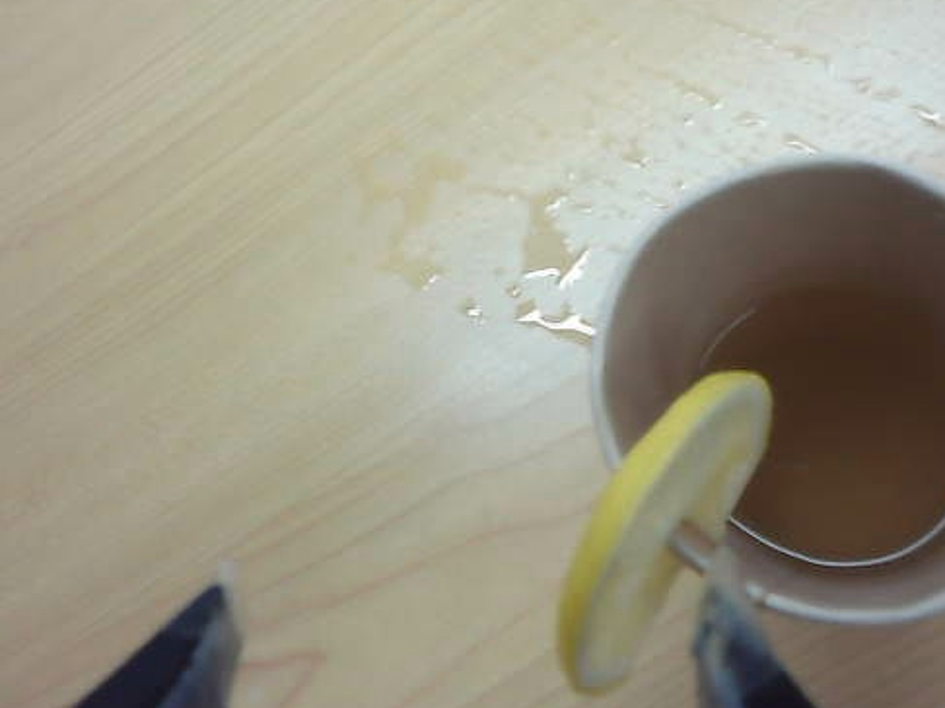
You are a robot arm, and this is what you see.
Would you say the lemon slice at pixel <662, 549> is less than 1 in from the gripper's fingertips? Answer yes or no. No
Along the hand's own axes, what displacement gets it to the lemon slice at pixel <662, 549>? Right by 1.1 in, down by 0.9 in, forward by 1.3 in
